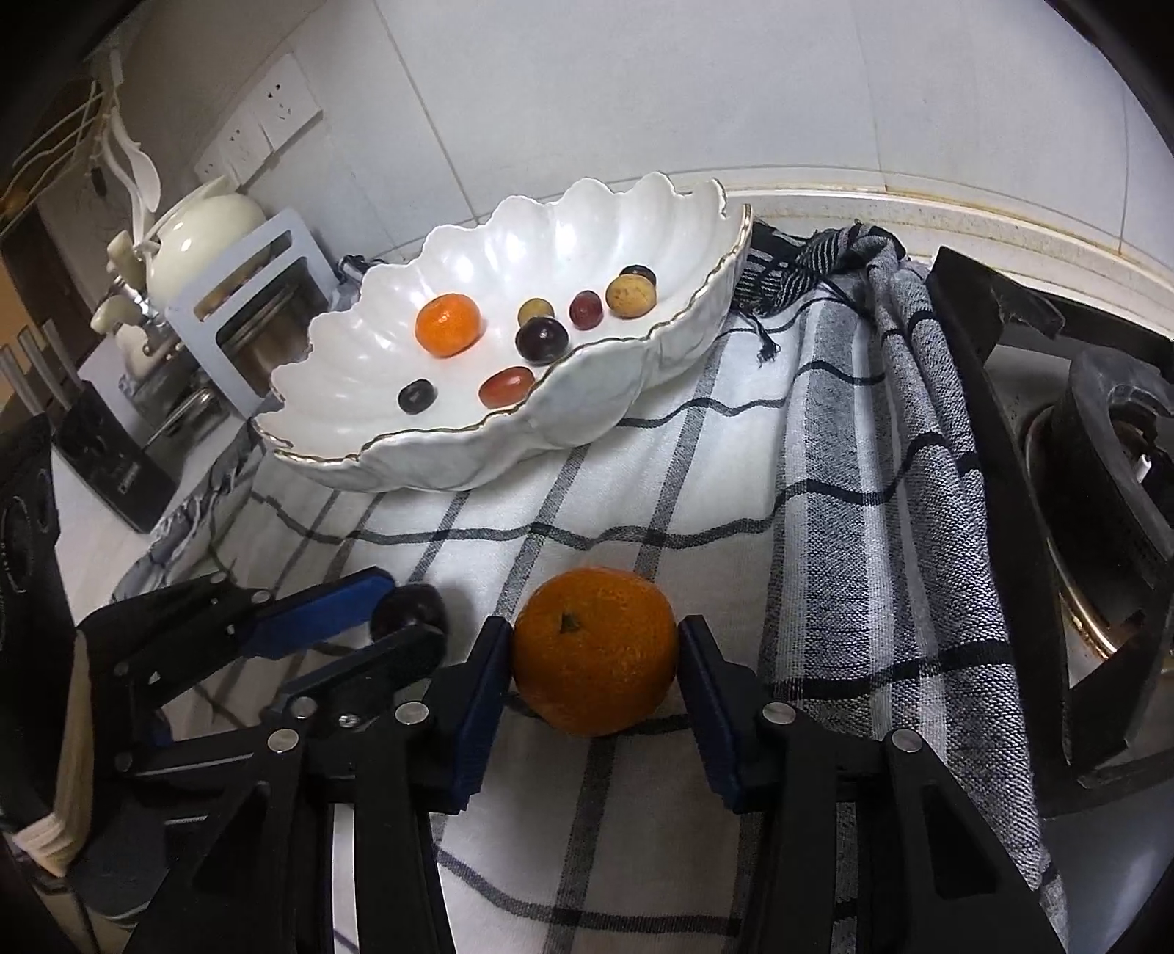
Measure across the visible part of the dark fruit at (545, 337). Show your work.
Actual size ≈ 2.7 cm
Endpoints: (522, 357), (561, 324)
Size in pixels = √((561 - 522)² + (357 - 324)²) = 51 px
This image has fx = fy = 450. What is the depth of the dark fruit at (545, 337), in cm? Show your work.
Depth = focal length · actual size / size in pixels = 450 · 2.7 / 51 = 23.8 cm
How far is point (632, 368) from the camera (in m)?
0.14
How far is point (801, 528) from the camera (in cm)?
12.4
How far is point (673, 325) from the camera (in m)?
0.14
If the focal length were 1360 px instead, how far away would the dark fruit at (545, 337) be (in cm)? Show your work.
Depth = focal length · actual size / size in pixels = 1360 · 2.7 / 51 = 72.0 cm
